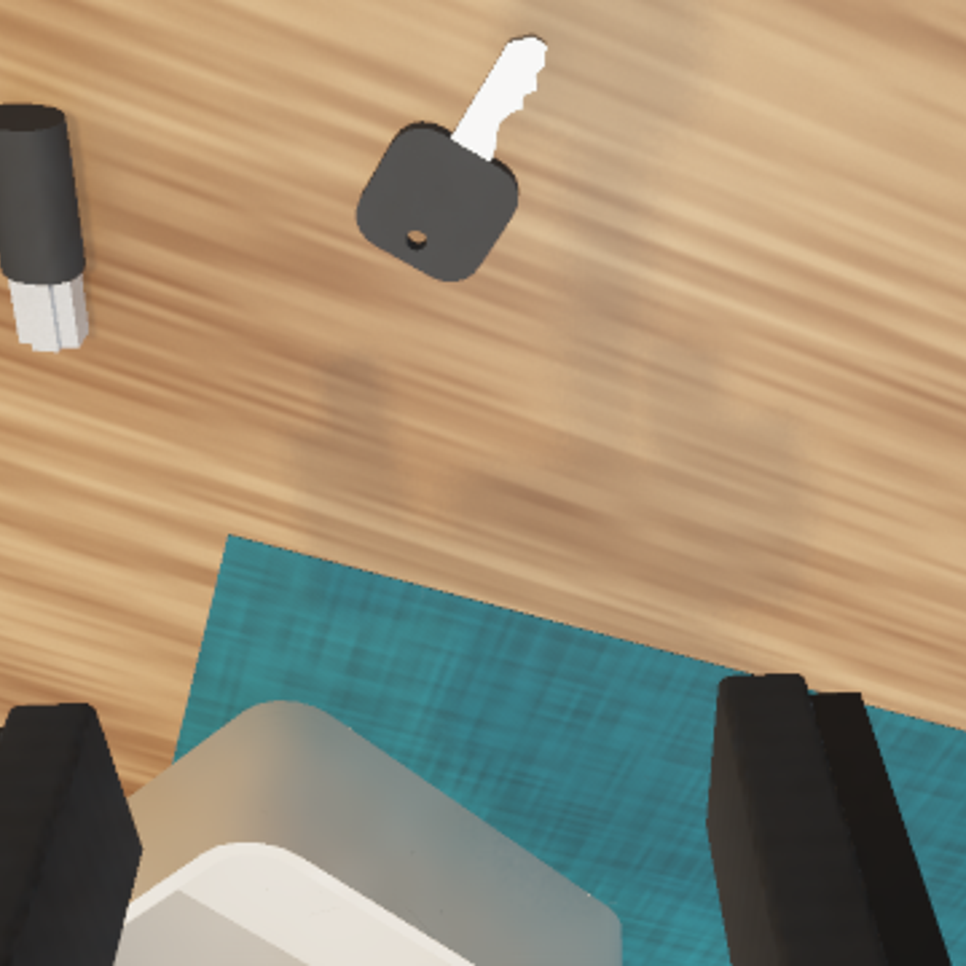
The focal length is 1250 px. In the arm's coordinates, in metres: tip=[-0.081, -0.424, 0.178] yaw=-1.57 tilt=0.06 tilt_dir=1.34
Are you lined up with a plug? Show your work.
Plug: pixel (36, 221)
Spot straight below the gripper: (492, 155)
Gap right in the image ≈ -0.082 m
Gap up in the image ≈ -0.007 m
Image right, in the arm's axes = (cos(yaw), sin(yaw)) = (cos(-1.57), sin(-1.57)) = (0.001, -1.000)
Image up, in the arm's axes = (-sin(yaw), cos(yaw)) = (1.000, 0.001)
Move = gap right · image right + gap up · image up = -0.082 · (0.001, -1.000) + (-0.007) · (1.000, 0.001) = (-0.007, 0.082) m
Goal = tip + move = (-0.081, -0.424) + (-0.007, 0.082) = (-0.088, -0.342) m
Distance to move = √((-0.007)² + 0.082²) = 0.082 m
Lined up (within 0.02 m)? 0.082 ≥ 0.02, so no
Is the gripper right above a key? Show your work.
Key: pixel (452, 178)
Spot straight below the gripper: (492, 155)
Gap right in the image ≈ -0.007 m
Gap up in the image ≈ -0.004 m
Image right, in the arm's axes = (cos(yaw), sin(yaw)) = (cos(-1.57), sin(-1.57)) = (0.001, -1.000)
Image up, in the arm's axes = (-sin(yaw), cos(yaw)) = (1.000, 0.001)
Move = gap right · image right + gap up · image up = -0.007 · (0.001, -1.000) + (-0.004) · (1.000, 0.001) = (-0.004, 0.007) m
Goal = tip + move = (-0.081, -0.424) + (-0.004, 0.007) = (-0.085, -0.417) m
Distance to move = √((-0.004)² + 0.007²) = 0.008 m
Lined up (within 0.02 m)? 0.008 < 0.02, so yes
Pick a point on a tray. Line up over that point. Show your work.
Tray: pixel (352, 846)
Spot straight below the gripper: (492, 155)
Gap right in the image ≈ -0.039 m
Gap up in the image ≈ -0.158 m
Image right, in the arm's axes = (cos(yaw), sin(yaw)) = (cos(-1.57), sin(-1.57)) = (0.001, -1.000)
Image up, in the arm's axes = (-sin(yaw), cos(yaw)) = (1.000, 0.001)
Move = gap right · image right + gap up · image up = -0.039 · (0.001, -1.000) + (-0.158) · (1.000, 0.001) = (-0.158, 0.039) m
Goal = tip + move = (-0.081, -0.424) + (-0.158, 0.039) = (-0.239, -0.385) m
Distance to move = √((-0.158)² + 0.039²) = 0.163 m
Lined up already (within 0.02 m)? 0.163 ≥ 0.02, so no
